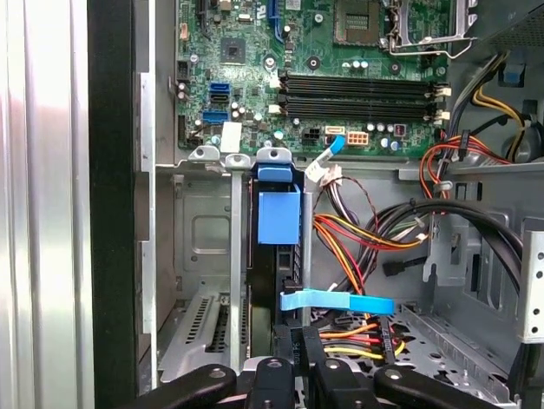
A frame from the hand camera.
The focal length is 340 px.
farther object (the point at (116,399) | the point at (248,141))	the point at (248,141)
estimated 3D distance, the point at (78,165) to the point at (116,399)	23 centimeters
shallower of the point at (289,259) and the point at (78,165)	the point at (289,259)
